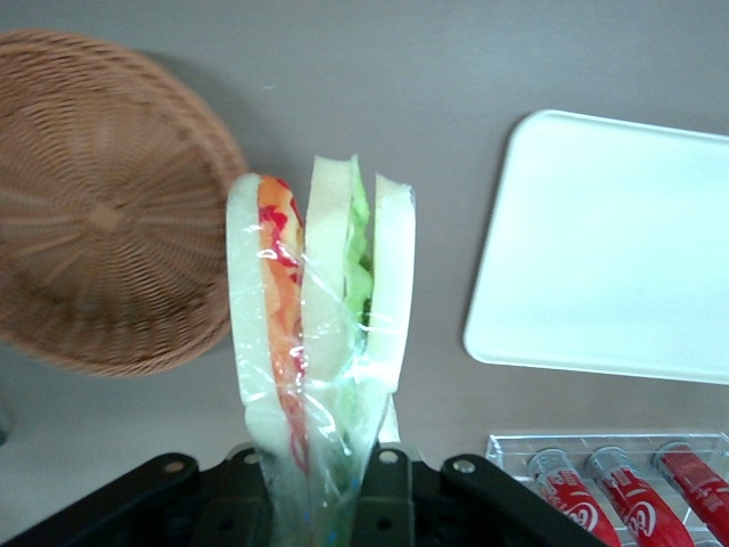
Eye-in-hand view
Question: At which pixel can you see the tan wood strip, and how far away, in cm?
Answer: tan wood strip not found

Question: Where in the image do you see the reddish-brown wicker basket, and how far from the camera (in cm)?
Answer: x=98, y=205, 40.0 centimeters

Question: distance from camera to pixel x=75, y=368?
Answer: 41.7 centimeters

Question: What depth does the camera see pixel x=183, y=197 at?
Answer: 40.0 centimeters

